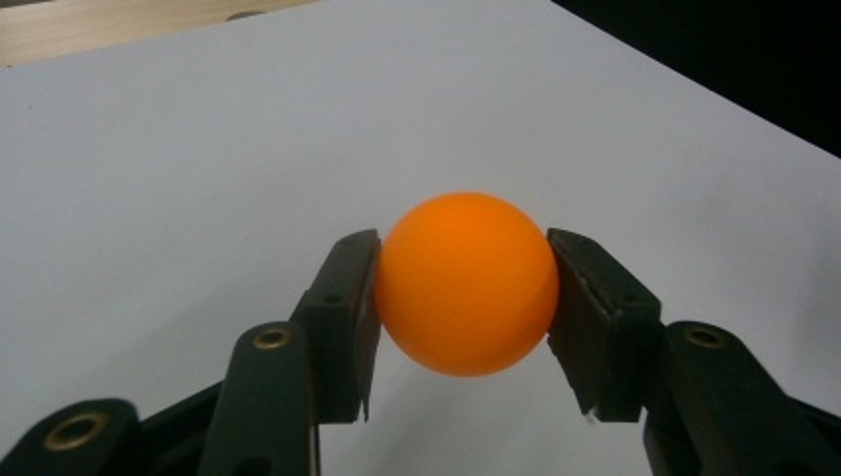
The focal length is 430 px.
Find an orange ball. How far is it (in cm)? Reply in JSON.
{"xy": [469, 284], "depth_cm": 7.2}
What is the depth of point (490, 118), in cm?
27.6
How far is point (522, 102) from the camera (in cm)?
29.5
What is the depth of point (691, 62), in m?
0.50
